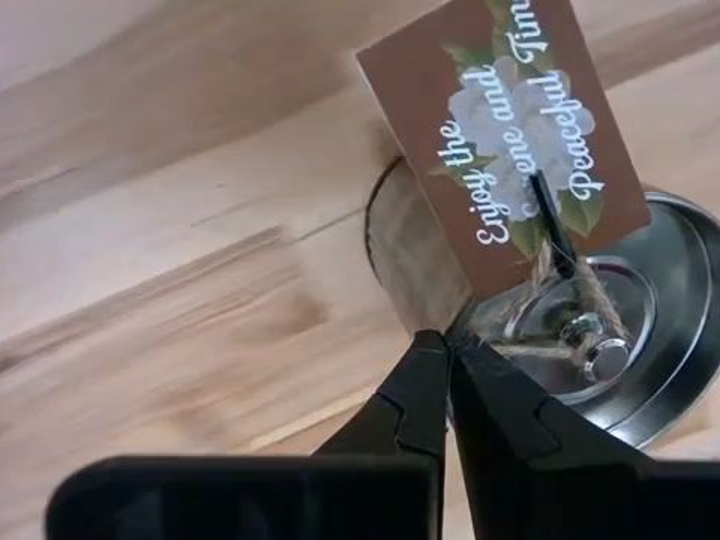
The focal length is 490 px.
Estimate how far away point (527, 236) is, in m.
0.114
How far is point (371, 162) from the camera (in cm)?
16.2
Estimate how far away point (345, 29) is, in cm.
14.3
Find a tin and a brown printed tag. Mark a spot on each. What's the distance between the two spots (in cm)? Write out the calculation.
Tin: at (689, 336), depth ~ 17.5 cm
Brown printed tag: at (486, 84), depth ~ 10.9 cm
Difference in the image plane ~ 10.8 cm
Depth difference = 17.5 - 10.9 = 6.6 cm
Distance = sqrt(difference in the image plane**2 + depth difference**2) = sqrt(10.8**2 + 6.6**2) = 12.7 cm
